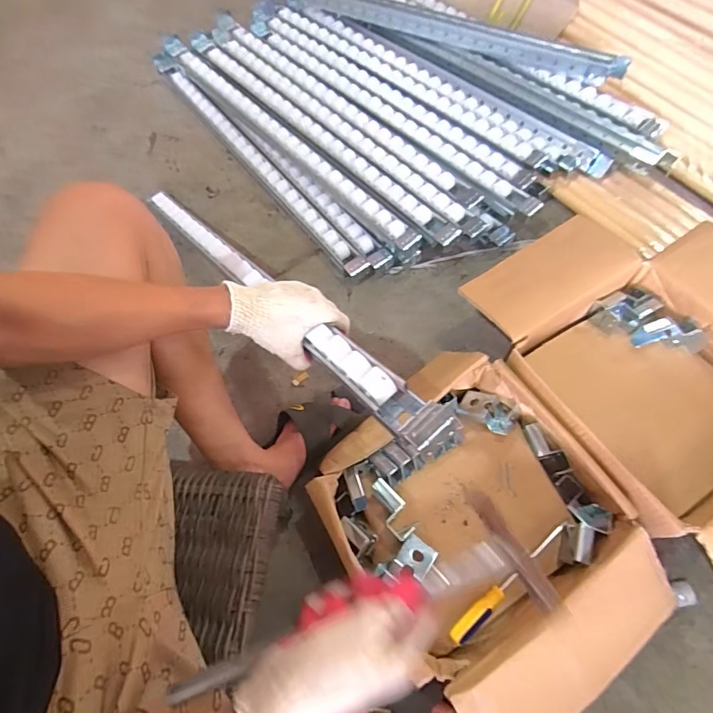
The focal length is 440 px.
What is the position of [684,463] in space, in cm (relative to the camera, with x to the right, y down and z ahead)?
(49.0, 16.1, 65.7)

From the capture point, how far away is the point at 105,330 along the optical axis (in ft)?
1.368

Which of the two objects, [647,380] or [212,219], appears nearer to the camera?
[647,380]

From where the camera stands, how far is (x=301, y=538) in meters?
0.682

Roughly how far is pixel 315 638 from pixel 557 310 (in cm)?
56.8

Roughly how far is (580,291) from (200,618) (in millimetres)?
676

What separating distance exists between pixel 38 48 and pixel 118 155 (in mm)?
672

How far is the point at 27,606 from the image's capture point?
304 millimetres

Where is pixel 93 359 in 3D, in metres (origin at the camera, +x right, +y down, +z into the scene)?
(-0.268, 0.003, 0.448)

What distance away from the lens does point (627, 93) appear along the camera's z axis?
3.091 ft

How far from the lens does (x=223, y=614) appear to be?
0.460 m

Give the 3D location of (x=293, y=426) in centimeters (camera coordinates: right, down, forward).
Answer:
(-10.2, 11.4, 71.4)

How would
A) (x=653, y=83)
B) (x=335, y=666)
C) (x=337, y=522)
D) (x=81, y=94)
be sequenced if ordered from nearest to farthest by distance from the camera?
(x=335, y=666) → (x=337, y=522) → (x=653, y=83) → (x=81, y=94)

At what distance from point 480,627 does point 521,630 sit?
2.67 inches

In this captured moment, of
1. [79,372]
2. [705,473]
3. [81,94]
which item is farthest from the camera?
[81,94]

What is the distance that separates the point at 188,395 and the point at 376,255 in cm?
45.9

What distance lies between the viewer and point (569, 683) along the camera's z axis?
50.5 cm

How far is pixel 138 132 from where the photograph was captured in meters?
1.144

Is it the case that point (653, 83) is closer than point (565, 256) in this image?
No

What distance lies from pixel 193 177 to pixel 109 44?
0.664 meters

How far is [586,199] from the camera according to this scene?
939 mm

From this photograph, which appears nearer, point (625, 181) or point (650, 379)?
point (650, 379)

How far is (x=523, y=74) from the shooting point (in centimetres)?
97.1
